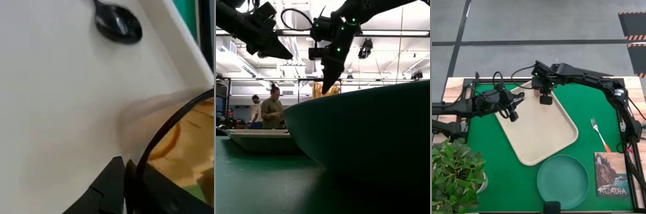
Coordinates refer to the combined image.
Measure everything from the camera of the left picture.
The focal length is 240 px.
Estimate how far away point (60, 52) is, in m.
0.225
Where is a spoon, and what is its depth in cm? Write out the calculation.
Position in the image: (118, 23)
Edge pixels: (94, 18), (141, 29)
Apparent span = sqrt((141 - 94)^2 + (29 - 18)^2) = 48 px
True span: about 4.6 cm
Depth = focal length * true span / apparent span = 240 * 4.6 / 48 = 23.0 cm
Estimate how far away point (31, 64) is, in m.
0.219
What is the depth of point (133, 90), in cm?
24.2
